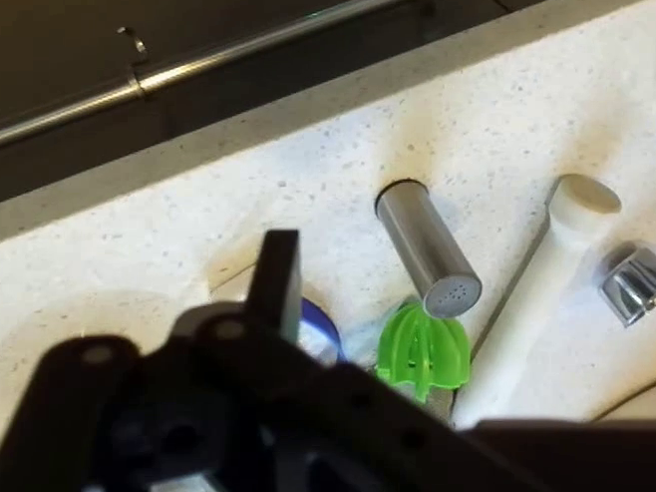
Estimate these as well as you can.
- To pick up the silver cylinder seen at (x=447, y=283), how wide is it across? Reply in plain English.
- Close to 0.029 m.
- What is the longest dimension of the silver cylinder seen at (x=447, y=283)? Reply in plain English.
- My estimate is 0.083 m.
- Compute the depth of the silver cylinder seen at (x=447, y=283) in camera coordinates. Reply in plain English.
- About 0.363 m from the camera.
